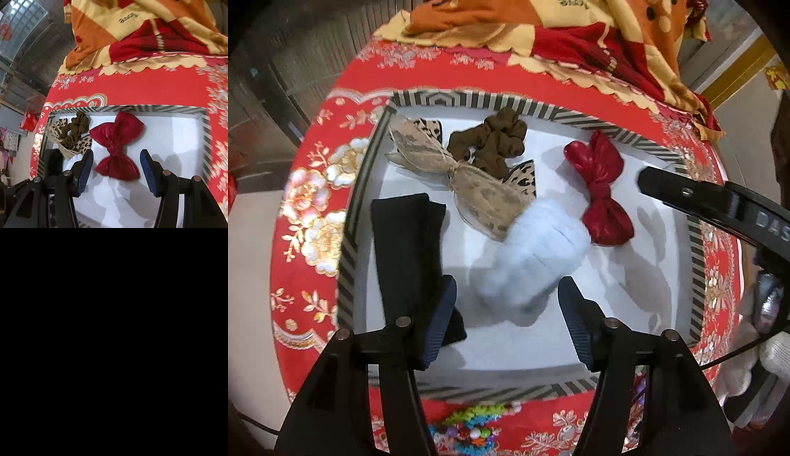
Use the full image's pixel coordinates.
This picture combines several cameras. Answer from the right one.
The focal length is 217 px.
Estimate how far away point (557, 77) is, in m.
0.23
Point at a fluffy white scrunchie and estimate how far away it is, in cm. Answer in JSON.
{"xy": [534, 253], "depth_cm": 12.2}
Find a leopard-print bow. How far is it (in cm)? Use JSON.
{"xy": [474, 182], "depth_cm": 13.7}
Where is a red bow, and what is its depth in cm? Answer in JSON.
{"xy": [600, 189], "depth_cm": 17.2}
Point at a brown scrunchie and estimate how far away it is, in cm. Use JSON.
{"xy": [491, 140], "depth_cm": 16.1}
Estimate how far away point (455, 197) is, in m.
0.16
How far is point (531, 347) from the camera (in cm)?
15.0
